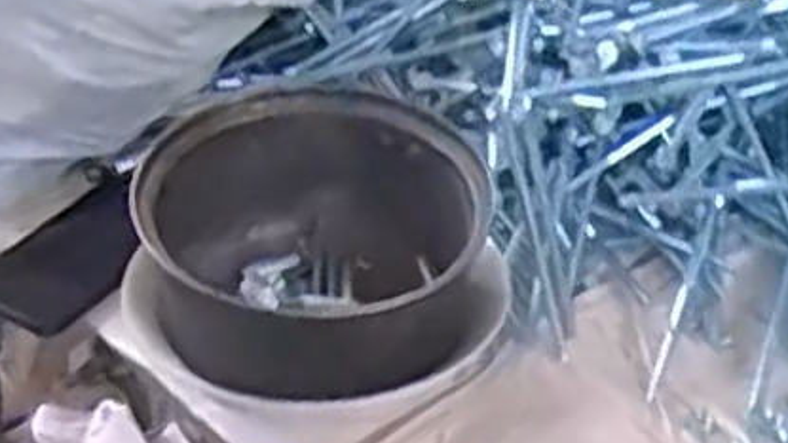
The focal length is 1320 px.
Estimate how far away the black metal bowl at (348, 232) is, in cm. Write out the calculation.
Edge pixels: (130, 216), (492, 216)
Physical size ≈ 18.3 cm
Apparent size = 492 - 130 = 362 px
Distance = focal length × physical size / apparent size = 1320 × 18.3 / 362 = 66.7 cm
